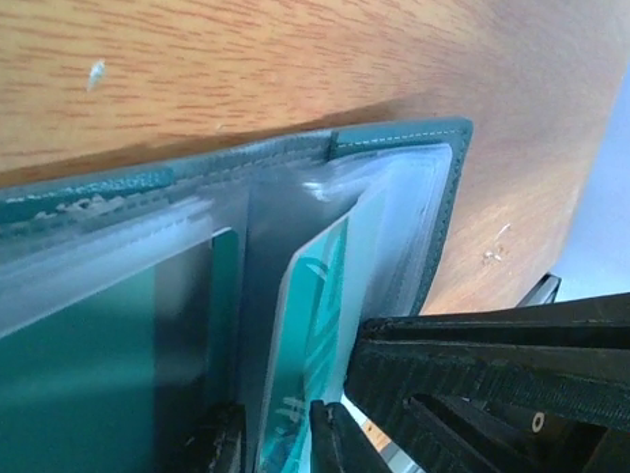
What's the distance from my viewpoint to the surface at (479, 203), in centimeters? 23.4 centimeters.
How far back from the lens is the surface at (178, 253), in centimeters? 7.4 centimeters.
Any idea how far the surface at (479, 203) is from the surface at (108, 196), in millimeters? 195 millimeters.
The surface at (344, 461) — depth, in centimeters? 7.1 centimeters.
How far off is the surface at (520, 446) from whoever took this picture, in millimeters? 150 millimeters.
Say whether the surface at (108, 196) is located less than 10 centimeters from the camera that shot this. Yes.
